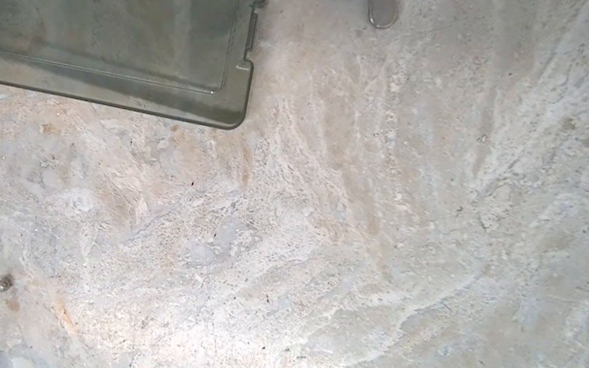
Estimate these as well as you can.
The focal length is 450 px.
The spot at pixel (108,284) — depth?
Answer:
0.298 m.
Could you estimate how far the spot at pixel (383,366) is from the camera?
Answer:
0.288 m.
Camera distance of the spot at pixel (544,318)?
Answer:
0.280 m.
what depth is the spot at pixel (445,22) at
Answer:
0.271 m.
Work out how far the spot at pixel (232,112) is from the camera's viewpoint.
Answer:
0.283 m.
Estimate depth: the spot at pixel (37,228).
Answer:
0.298 m.
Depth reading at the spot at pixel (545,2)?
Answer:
0.267 m.
